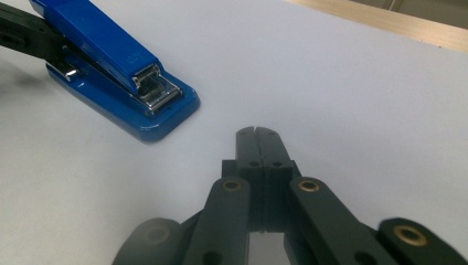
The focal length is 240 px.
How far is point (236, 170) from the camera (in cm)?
8.0
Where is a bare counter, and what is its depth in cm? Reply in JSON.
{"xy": [358, 99], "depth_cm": 17.2}
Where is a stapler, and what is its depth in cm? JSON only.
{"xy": [118, 66], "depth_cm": 14.0}
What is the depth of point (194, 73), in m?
0.20
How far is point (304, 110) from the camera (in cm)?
16.6
